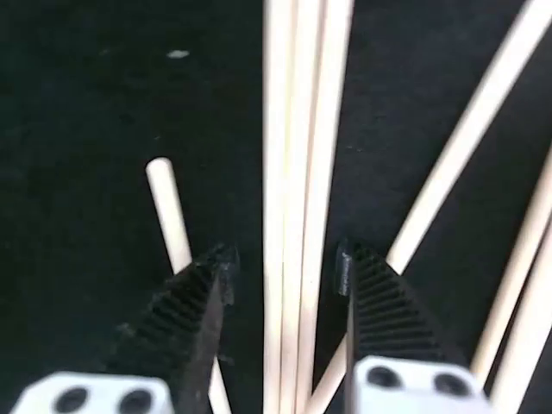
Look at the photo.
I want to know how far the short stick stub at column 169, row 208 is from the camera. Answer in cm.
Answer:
In camera coordinates, the short stick stub at column 169, row 208 has a depth of 11.5 centimetres.
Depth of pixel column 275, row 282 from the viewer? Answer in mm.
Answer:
The distance from the camera to pixel column 275, row 282 is 124 millimetres.
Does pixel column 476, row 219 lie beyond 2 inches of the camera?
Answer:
Yes.
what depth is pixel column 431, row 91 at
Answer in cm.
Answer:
From the lens, pixel column 431, row 91 is about 10.3 centimetres away.
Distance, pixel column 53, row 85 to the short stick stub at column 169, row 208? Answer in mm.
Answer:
The actual distance between pixel column 53, row 85 and the short stick stub at column 169, row 208 is close to 44 millimetres.
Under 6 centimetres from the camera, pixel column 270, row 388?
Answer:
No.
